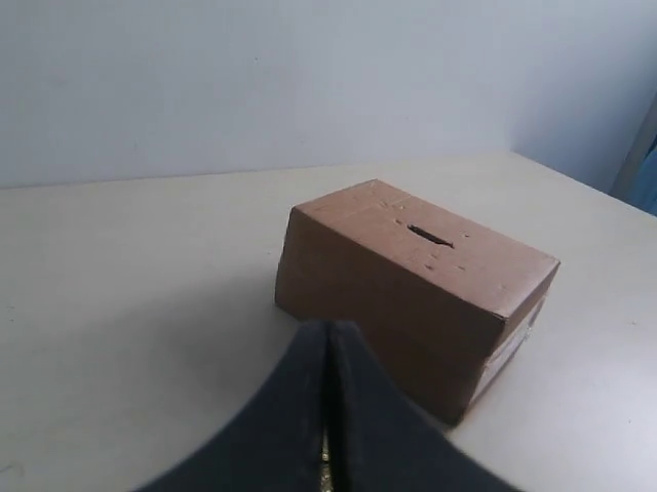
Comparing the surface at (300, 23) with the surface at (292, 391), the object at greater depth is the surface at (300, 23).
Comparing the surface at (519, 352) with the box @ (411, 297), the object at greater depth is the surface at (519, 352).
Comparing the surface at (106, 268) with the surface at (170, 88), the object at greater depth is the surface at (170, 88).
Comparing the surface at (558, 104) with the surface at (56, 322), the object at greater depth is the surface at (558, 104).
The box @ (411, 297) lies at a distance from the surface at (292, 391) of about 29.4 centimetres.
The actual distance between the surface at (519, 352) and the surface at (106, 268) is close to 39.8 centimetres.
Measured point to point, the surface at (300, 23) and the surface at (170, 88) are 19.3 centimetres apart.
